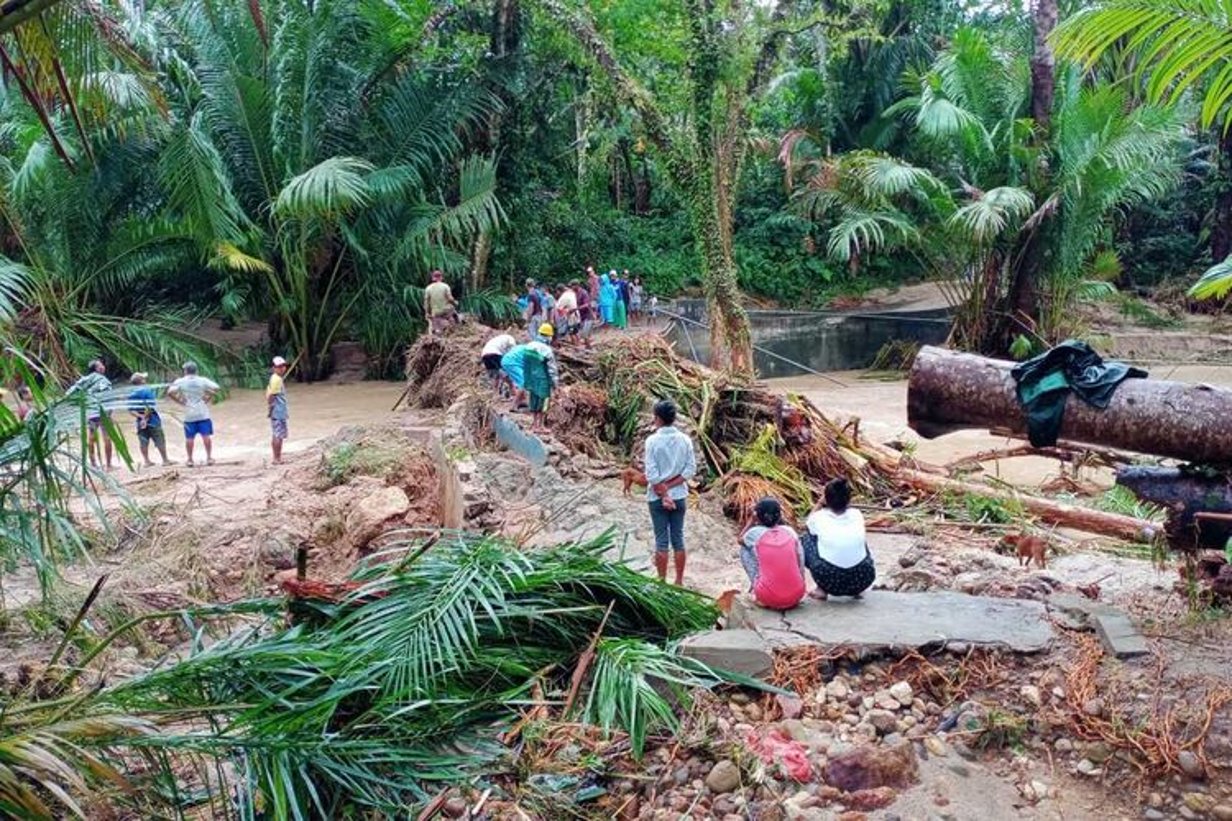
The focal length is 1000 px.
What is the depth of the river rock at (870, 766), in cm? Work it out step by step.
Opposite edges: (822, 771), (918, 763)
Actual size ~ 37.7 cm
Apparent size = sqrt((918 - 822)**2 + (771 - 763)**2) = 96 px
Distance from the camera = focal length * actual size / apparent size = 1000 * 37.7 / 96 = 392.7 cm
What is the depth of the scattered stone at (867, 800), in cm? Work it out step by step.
Opposite edges: (843, 803), (896, 795)
Actual size ~ 20.5 cm
Apparent size = sqrt((896 - 843)**2 + (803 - 795)**2) = 54 px
Distance from the camera = focal length * actual size / apparent size = 1000 * 20.5 / 54 = 379.6 cm
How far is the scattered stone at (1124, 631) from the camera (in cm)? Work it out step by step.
Opposite edges: (1100, 611), (1136, 657)
Actual size ~ 26.9 cm
Apparent size = sqrt((1136 - 1100)**2 + (657 - 611)**2) = 58 px
Distance from the camera = focal length * actual size / apparent size = 1000 * 26.9 / 58 = 463.8 cm
